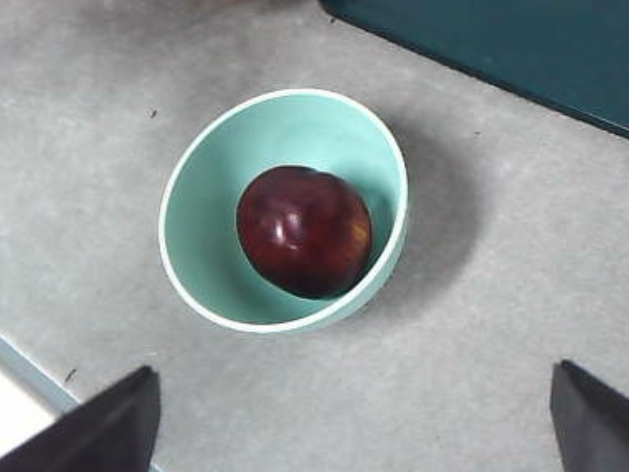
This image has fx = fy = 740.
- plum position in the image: 304,230
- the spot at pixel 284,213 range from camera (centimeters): 33.0
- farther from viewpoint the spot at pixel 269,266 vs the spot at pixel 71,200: spot at pixel 71,200
